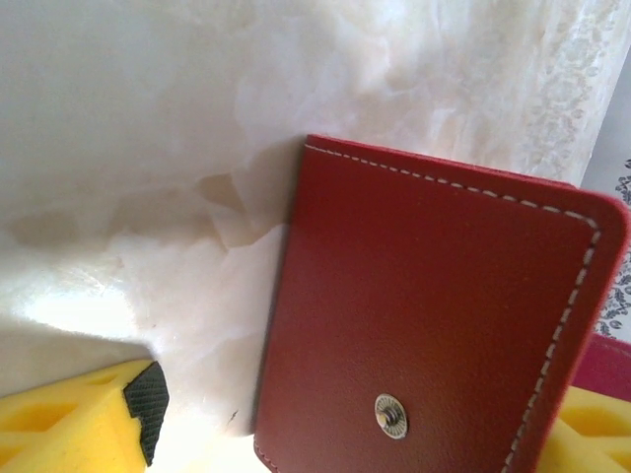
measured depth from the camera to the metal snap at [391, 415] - 3.2 inches.
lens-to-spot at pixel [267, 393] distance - 4.8 inches.
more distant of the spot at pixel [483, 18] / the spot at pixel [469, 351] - The spot at pixel [483, 18].
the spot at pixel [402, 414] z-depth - 3.1 inches.
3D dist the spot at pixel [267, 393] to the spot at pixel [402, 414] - 2.2 inches.
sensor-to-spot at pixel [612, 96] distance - 20.7 inches.
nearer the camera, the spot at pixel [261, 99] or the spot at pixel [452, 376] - The spot at pixel [452, 376].
